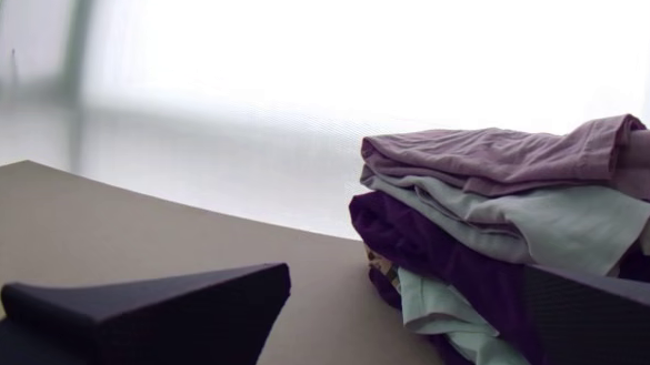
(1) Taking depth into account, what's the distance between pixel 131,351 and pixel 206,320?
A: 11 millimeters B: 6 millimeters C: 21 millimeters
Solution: C: 21 millimeters
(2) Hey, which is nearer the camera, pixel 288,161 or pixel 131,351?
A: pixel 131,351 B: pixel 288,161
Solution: A: pixel 131,351
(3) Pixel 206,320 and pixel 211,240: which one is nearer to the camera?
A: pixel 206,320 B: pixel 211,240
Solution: A: pixel 206,320
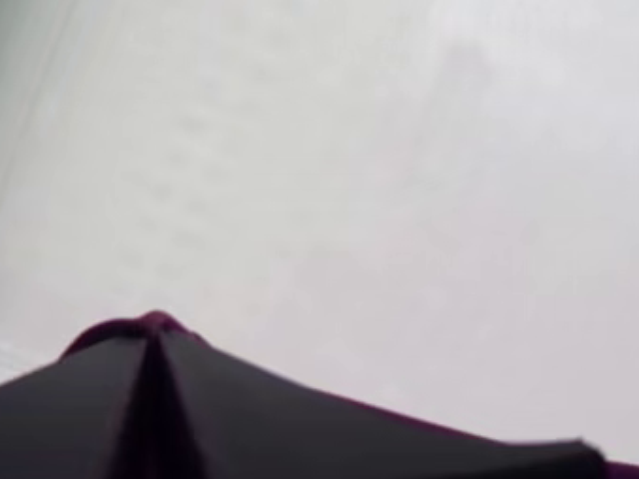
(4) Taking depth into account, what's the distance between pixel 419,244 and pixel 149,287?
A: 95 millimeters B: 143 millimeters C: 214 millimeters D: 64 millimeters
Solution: C: 214 millimeters
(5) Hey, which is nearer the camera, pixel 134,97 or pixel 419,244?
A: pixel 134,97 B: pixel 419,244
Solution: A: pixel 134,97
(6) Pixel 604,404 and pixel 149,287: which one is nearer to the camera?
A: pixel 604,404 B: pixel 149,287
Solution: B: pixel 149,287
